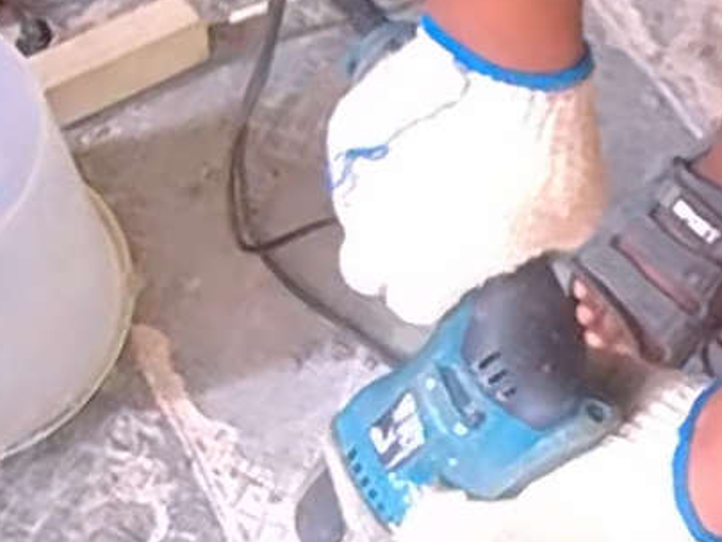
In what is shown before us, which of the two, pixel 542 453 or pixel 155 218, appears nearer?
pixel 542 453

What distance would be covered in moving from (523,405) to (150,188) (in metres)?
0.567

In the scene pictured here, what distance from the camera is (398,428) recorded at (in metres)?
0.553

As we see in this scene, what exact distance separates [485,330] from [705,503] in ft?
0.349

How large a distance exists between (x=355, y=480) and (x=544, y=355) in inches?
5.55

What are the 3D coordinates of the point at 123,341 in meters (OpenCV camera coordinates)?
(-0.178, 0.053, 0.899)

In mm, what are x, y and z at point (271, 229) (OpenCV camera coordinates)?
(-71, -33, 946)

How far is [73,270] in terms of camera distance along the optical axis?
0.815 metres

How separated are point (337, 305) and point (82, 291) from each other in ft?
0.661

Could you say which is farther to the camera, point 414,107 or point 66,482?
point 66,482

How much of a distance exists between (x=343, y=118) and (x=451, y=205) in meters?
0.061

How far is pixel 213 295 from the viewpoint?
93.3cm

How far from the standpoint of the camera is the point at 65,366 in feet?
2.789

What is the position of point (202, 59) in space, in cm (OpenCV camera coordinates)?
(-13.8, -18.4, 103.2)

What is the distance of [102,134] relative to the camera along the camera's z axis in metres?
1.006

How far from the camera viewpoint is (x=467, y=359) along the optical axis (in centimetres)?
50.0

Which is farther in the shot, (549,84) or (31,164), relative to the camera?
(31,164)

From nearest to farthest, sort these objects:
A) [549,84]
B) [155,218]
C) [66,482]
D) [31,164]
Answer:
1. [549,84]
2. [31,164]
3. [66,482]
4. [155,218]

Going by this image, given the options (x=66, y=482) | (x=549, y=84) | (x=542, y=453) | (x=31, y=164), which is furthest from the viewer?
(x=66, y=482)

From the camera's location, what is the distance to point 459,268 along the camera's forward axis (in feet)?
1.587

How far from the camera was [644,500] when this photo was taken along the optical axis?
485 mm

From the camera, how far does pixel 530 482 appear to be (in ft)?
1.674

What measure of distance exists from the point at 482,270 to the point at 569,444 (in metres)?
0.078
